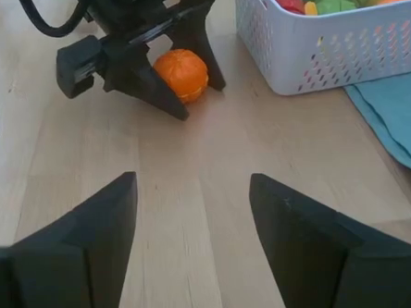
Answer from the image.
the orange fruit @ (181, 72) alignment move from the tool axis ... 0.0 centimetres left, then 1.7 centimetres up.
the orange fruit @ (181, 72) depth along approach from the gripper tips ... 17.2 centimetres.
